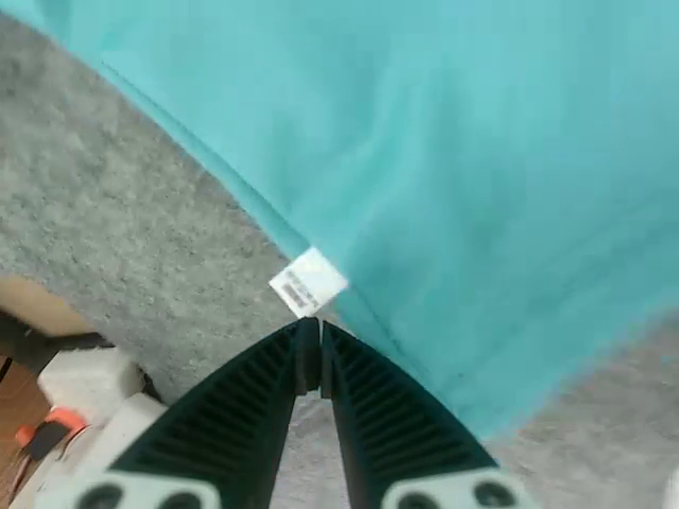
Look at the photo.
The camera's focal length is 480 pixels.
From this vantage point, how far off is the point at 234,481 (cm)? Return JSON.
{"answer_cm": 7.9}
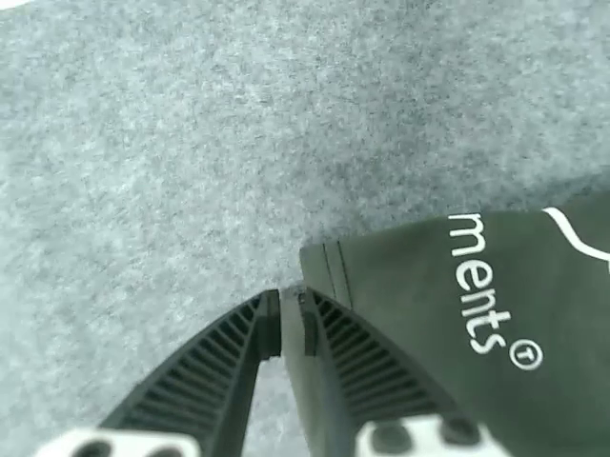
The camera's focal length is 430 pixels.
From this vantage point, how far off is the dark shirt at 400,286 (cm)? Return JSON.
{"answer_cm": 18.0}
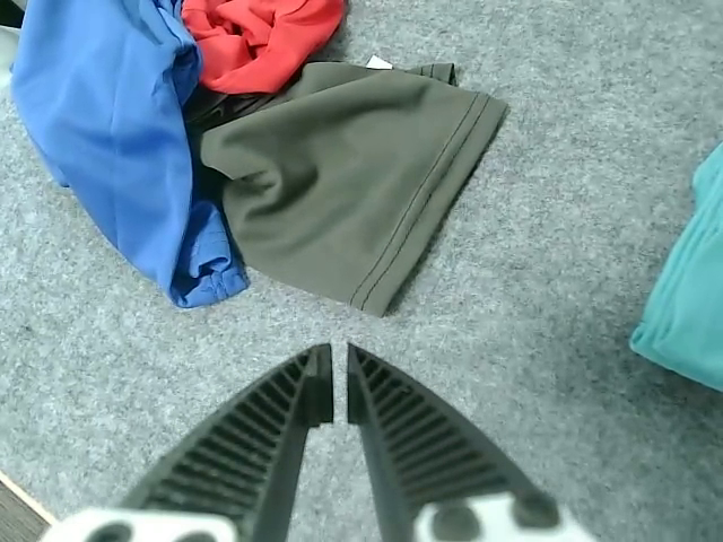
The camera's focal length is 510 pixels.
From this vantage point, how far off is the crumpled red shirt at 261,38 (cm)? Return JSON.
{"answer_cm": 30.3}
